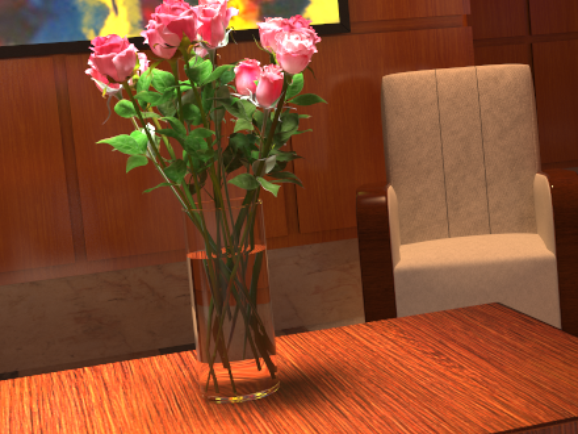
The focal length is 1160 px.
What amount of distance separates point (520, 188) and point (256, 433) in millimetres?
2651

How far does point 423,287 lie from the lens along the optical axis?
3.73 metres

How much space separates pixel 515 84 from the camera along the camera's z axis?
4071mm

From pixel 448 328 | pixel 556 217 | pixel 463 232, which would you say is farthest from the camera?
pixel 463 232

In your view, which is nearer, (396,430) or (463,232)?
(396,430)

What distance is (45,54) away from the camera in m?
4.22

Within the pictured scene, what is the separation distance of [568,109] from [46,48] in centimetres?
390

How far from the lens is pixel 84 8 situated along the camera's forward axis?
4234 millimetres

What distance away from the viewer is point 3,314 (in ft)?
14.4

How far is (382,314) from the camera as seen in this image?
3750mm

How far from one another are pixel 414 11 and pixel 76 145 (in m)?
1.39

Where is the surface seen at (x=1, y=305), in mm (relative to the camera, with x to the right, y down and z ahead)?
(-1027, 317, 4382)

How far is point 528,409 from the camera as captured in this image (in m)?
1.55

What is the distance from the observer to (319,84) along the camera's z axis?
178 inches

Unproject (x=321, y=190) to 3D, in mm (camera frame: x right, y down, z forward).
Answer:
(127, -105, 4563)

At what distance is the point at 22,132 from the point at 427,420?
3022 millimetres

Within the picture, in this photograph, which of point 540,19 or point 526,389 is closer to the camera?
point 526,389

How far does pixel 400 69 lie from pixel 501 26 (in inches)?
102

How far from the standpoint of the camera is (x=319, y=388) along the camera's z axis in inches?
69.4

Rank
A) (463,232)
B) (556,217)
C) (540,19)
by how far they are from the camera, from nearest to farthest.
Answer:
(556,217) < (463,232) < (540,19)

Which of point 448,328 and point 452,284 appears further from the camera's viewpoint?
point 452,284

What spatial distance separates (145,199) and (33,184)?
0.40 meters

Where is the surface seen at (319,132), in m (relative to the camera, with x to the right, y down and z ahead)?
(0.12, -0.33, 4.54)
